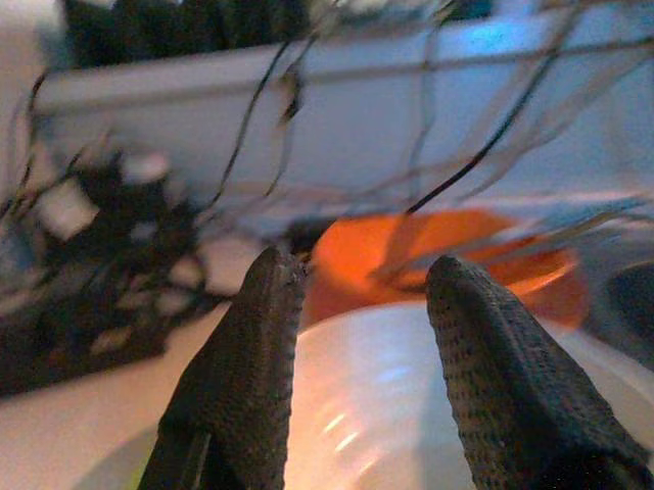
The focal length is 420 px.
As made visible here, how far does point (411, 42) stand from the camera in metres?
0.444

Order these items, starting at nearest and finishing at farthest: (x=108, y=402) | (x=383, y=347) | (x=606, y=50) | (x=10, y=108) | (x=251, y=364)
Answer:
(x=251, y=364)
(x=383, y=347)
(x=108, y=402)
(x=606, y=50)
(x=10, y=108)

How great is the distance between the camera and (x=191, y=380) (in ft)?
0.210

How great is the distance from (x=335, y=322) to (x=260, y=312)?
145mm

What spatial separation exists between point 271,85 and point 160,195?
0.621 feet

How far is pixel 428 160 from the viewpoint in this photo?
1.641 ft

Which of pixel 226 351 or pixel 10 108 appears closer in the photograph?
pixel 226 351

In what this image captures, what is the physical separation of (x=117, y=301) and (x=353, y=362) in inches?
9.06

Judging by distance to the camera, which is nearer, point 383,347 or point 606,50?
point 383,347

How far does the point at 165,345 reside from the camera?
1.158 feet

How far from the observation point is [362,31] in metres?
0.436

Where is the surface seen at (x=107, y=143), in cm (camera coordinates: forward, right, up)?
(57.1, -31.1, 15.0)

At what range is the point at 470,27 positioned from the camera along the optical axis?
430mm

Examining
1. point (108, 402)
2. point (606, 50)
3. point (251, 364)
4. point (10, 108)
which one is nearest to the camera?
point (251, 364)

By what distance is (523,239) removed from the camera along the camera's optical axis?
1.115 feet

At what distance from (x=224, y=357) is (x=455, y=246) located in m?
0.332

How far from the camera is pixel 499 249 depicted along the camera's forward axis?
0.344 meters

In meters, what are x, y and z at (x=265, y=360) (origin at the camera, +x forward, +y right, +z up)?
(0.065, -0.010, -0.018)

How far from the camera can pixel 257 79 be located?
493 mm

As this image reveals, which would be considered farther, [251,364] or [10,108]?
[10,108]

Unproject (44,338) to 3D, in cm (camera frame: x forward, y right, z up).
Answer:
(31.9, -22.3, -6.9)

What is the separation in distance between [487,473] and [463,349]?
20mm
